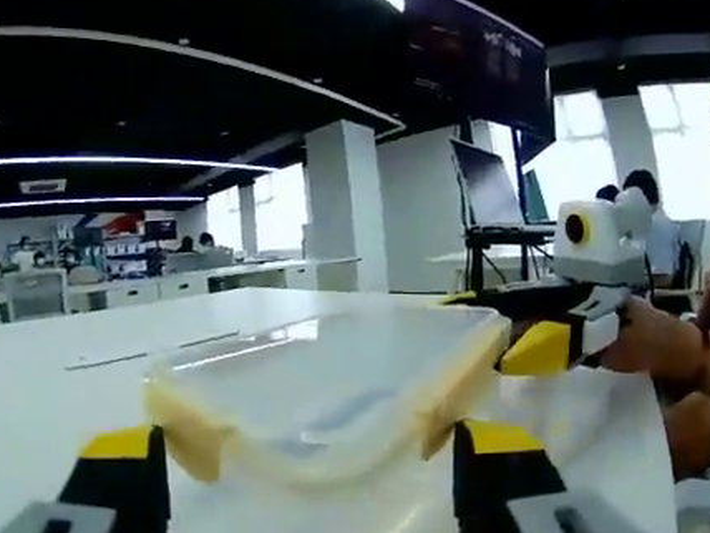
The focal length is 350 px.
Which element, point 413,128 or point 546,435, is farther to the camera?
point 413,128

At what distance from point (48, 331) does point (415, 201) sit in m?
4.83

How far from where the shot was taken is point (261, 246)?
5.61 m

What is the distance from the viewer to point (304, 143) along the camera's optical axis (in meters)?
4.84

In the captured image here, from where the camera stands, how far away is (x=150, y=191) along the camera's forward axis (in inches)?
206.84

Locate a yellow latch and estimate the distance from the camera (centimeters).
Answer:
(191,442), 9.8 centimeters

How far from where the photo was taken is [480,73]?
2.785ft

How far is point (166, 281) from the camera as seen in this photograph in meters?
2.31

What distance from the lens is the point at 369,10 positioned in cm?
255.9

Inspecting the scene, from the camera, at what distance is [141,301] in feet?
6.94

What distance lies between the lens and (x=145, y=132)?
12.604ft

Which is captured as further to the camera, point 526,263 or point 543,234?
point 526,263

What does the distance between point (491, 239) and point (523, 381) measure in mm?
597

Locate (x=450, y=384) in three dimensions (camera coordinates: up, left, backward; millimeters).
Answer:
(-43, -36, -122)

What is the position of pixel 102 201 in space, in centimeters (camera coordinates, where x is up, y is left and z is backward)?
(115.2, 436.1, -486.1)

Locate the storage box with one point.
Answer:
(324, 400)

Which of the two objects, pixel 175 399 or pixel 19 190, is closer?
pixel 175 399

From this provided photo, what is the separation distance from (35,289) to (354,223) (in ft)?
11.74

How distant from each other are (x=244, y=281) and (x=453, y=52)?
3026 mm
